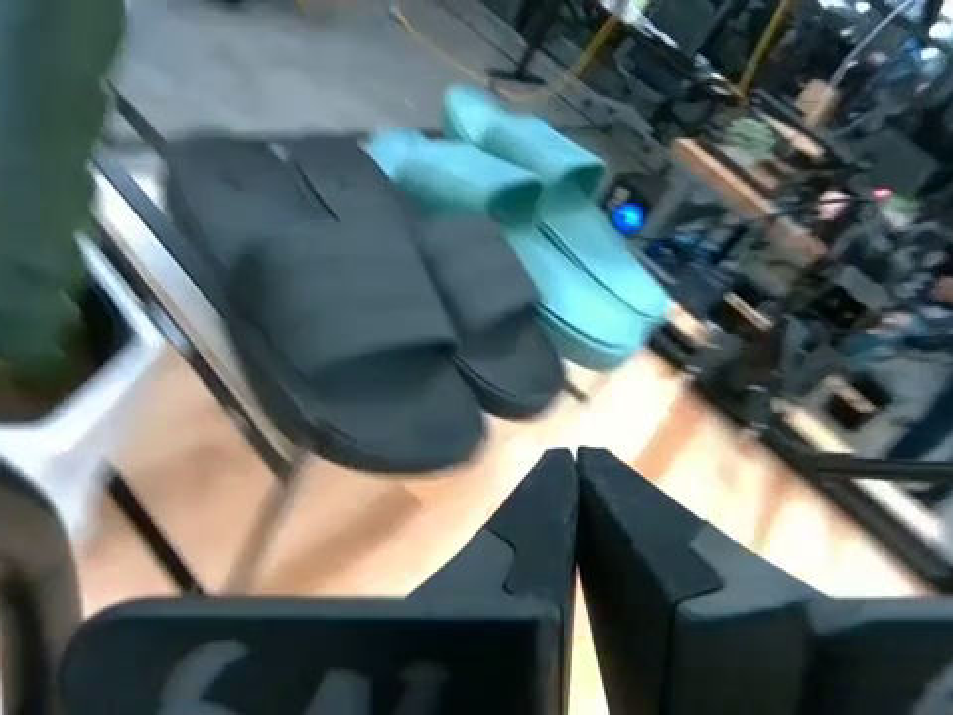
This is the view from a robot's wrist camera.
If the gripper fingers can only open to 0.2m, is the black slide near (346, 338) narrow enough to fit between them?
Yep.

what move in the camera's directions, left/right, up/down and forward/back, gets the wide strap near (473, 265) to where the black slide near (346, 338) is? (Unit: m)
Left: 0.050m, then down: 0.045m, then back: 0.081m.

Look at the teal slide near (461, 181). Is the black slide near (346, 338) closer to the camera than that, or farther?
Closer.

